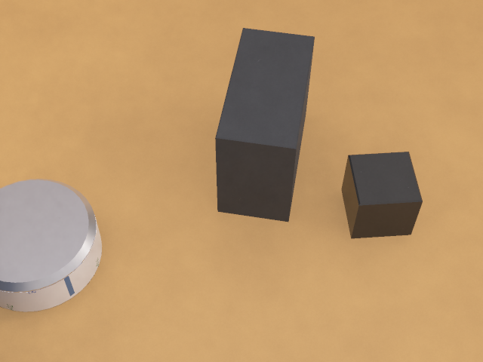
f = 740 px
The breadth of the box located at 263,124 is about 52 mm.
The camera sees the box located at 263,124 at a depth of 460 mm.
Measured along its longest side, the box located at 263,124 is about 127 mm.
